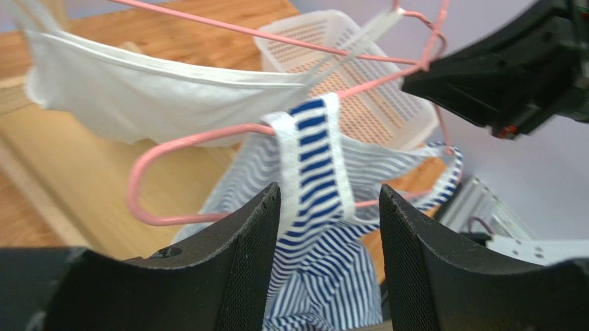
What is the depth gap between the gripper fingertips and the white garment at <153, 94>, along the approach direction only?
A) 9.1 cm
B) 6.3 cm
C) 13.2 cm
C) 13.2 cm
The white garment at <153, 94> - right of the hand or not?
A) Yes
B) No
B) No
